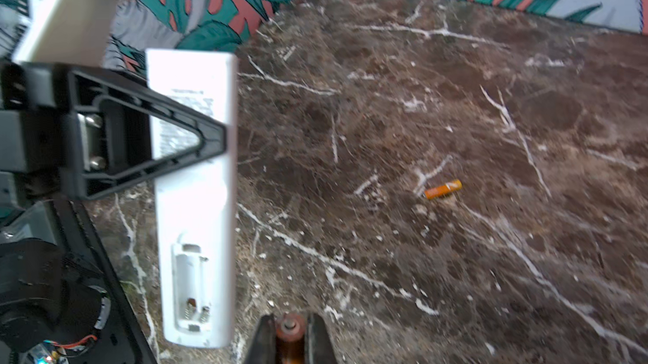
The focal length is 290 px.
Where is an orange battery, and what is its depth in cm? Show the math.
Pixel: (436, 192)
Endpoints: (425, 196), (461, 183)
Size in the image = √((461 - 425)² + (196 - 183)²) = 38 px
True size ≈ 4.4 cm
Distance = focal length · true size / size in the image = 290 · 4.4 / 38 = 33.6 cm
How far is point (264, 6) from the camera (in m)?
0.722
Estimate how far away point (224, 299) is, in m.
0.189
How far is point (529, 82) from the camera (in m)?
0.402
